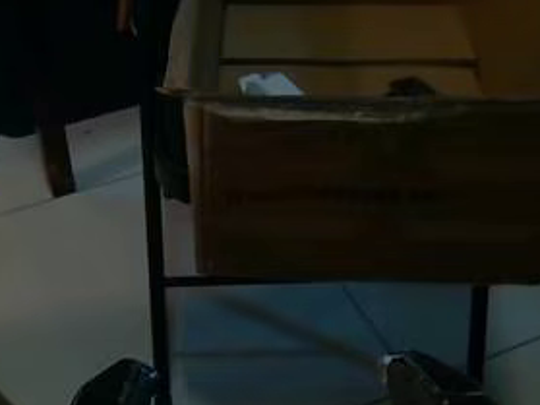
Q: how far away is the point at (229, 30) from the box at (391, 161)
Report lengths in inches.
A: 16.3 in
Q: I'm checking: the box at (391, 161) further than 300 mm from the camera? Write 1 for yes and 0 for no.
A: 1
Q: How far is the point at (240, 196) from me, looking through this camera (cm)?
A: 57.4 cm
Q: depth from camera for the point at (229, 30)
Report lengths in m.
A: 0.906 m
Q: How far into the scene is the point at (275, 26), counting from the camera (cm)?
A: 91.4 cm
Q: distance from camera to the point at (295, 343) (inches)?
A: 41.3 in
